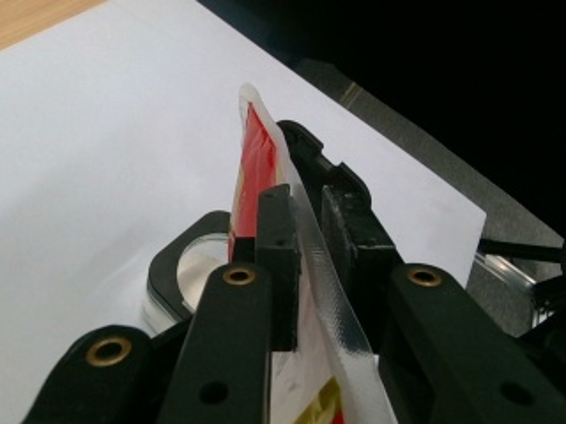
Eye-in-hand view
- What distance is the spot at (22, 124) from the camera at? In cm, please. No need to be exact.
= 32
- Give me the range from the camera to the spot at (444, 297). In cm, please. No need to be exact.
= 7
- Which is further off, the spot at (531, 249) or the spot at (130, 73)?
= spot at (531, 249)
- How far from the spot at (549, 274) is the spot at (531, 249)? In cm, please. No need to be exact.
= 21
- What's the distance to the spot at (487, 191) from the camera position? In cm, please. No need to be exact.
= 153
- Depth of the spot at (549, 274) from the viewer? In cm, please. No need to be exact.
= 139
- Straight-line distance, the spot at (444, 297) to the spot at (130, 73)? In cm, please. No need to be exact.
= 39
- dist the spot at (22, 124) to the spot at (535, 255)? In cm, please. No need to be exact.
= 141
